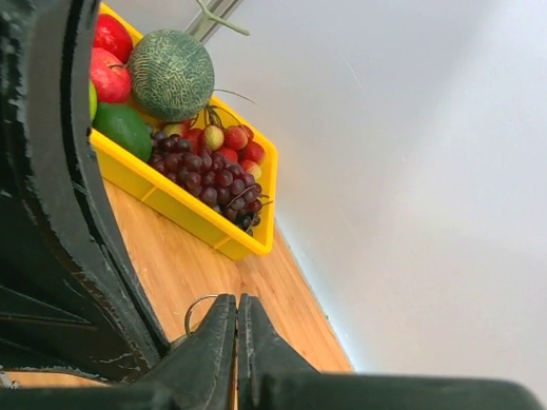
Prompt: To keep a napkin apart from the netted green melon, which side of the photo, left or right, should it be placed on?
Response: Right.

Prompt: Suppose the picture is shown in a mirror. Does the netted green melon then appear on the right?
Response: Yes.

